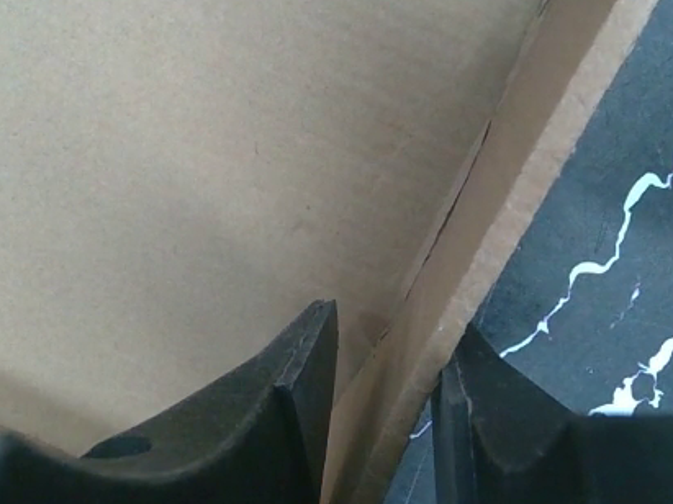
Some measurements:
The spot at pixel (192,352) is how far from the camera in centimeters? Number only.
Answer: 17.2
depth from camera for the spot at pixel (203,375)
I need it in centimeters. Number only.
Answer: 17.3
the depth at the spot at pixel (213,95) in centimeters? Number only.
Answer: 15.5
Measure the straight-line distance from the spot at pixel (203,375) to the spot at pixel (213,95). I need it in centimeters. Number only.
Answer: 6.5
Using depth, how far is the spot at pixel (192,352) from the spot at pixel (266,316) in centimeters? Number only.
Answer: 2.0
